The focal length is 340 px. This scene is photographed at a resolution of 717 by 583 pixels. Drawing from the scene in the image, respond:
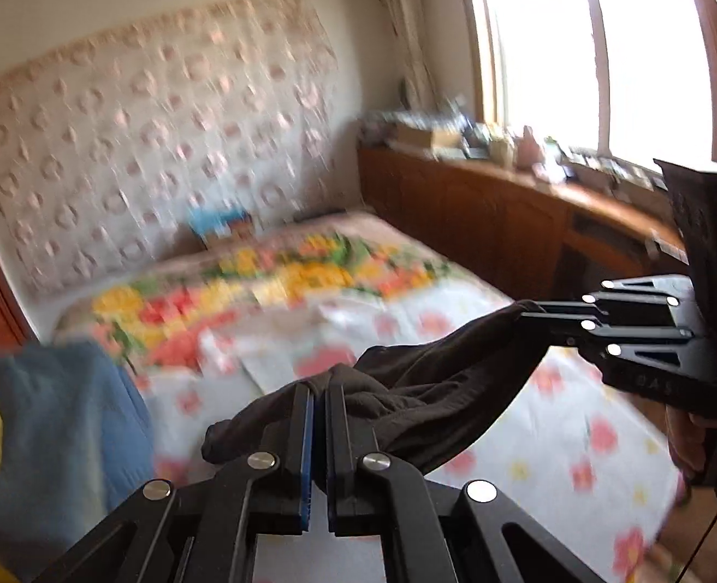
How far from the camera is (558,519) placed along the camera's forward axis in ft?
0.694

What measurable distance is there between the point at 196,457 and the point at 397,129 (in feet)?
6.662

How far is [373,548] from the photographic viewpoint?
0.217m

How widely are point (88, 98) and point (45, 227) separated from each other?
79.9 centimetres

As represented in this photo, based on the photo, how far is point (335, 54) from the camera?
1849 millimetres

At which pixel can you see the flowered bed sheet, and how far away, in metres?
(547, 439), 0.293 metres

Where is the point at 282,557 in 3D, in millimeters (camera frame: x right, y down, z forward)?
(-56, 216, 208)

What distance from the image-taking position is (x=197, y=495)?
0.062 metres

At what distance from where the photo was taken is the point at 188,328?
90.4 centimetres

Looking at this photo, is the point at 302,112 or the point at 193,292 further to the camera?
the point at 302,112

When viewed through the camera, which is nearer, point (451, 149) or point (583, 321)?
point (583, 321)

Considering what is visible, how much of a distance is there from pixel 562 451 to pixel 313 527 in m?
0.258

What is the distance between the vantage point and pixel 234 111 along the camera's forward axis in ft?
5.611

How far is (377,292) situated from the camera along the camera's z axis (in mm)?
1043

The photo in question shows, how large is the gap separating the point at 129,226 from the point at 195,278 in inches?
37.01

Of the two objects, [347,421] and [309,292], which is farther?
[309,292]

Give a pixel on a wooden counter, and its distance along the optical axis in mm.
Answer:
[492,204], 1488 mm

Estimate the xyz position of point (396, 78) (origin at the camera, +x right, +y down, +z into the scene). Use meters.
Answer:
(0.324, -1.577, 2.142)

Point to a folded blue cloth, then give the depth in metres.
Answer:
(61,434), 0.161 metres

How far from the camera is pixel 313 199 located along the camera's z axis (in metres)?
2.210
